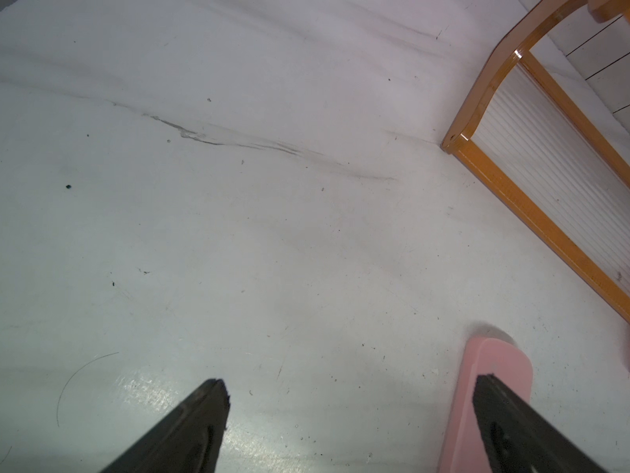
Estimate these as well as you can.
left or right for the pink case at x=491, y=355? Right!
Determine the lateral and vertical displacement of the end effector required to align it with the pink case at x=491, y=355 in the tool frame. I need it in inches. Right 6.3 in, down 5.7 in.
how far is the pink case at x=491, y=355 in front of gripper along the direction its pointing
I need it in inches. Approximately 5.4 in.
